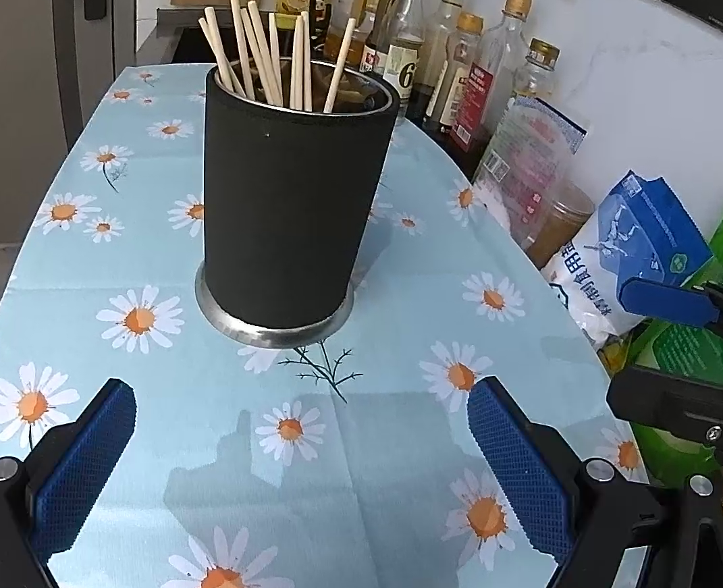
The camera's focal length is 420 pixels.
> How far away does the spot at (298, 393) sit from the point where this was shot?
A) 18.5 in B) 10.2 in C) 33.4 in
B
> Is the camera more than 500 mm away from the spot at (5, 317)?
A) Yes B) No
B
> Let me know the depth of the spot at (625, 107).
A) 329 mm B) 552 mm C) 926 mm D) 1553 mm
A
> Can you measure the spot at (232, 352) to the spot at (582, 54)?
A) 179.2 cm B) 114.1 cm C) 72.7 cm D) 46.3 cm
D
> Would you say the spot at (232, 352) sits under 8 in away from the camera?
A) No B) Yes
A
